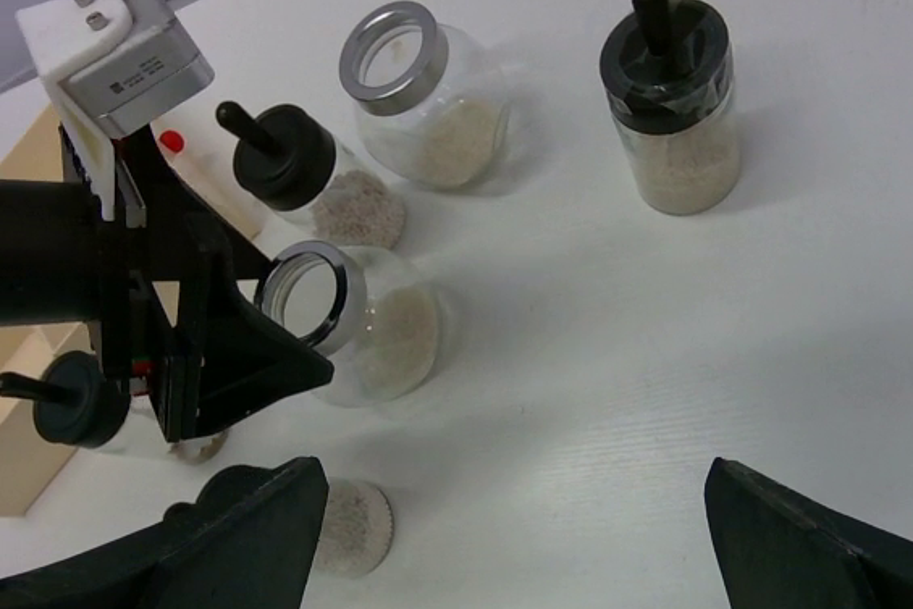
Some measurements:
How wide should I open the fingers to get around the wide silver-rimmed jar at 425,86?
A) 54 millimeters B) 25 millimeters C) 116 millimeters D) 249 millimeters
C)
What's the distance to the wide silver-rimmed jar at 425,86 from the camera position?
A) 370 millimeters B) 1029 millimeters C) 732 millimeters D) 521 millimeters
A)
